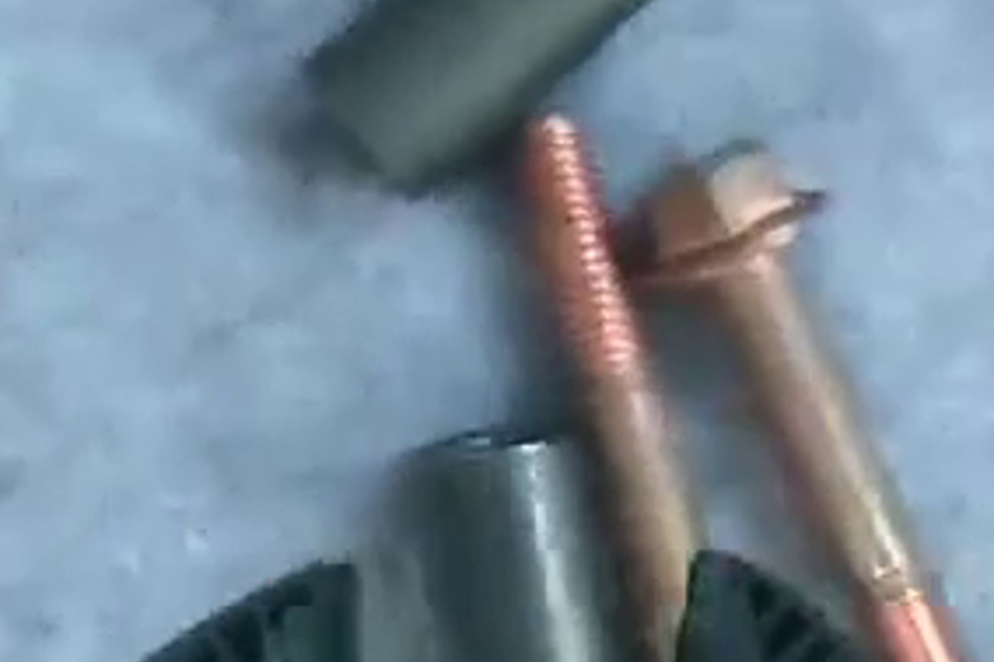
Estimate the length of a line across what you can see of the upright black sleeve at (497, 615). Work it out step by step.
Actual span ≈ 2.0 cm
Edge pixels: (430, 630), (618, 589)
Span in the image = sqrt((618 - 430)^2 + (630 - 589)^2) = 192 px
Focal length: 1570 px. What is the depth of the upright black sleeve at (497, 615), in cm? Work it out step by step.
Distance = focal length * actual span / span in the image = 1570 * 2.0 / 192 = 16.4 cm
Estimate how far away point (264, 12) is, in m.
0.17
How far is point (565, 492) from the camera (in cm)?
16.0
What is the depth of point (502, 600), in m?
0.16
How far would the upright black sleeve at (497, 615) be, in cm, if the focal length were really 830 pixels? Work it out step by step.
Distance = focal length * actual span / span in the image = 830 * 2.0 / 192 = 8.6 cm
